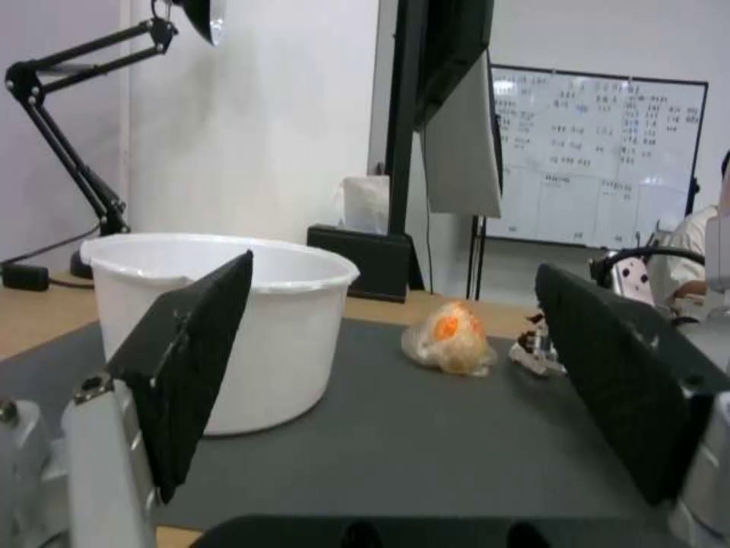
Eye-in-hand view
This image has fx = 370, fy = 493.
Is the spot at pixel (236, 217) more than 40 centimetres from where the picture was taken?

Yes

What's the depth of the spot at pixel (566, 84) in this frame?

269.7 centimetres

distance from camera to the spot at pixel (77, 79)?

62.8 centimetres

Q: distance between the spot at pixel (77, 79) and the spot at pixel (84, 101)?

17.1 centimetres

